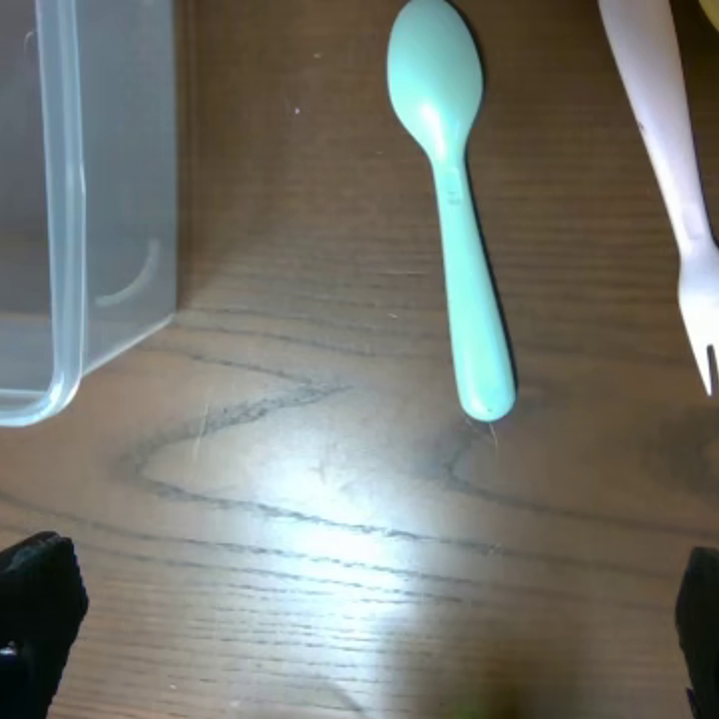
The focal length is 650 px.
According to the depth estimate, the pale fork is 23.4 cm from the camera.
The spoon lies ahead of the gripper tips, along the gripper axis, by 18.1 cm.
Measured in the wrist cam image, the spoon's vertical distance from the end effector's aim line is 7.0 cm up.
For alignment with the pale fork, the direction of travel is right.
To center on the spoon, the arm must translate right.
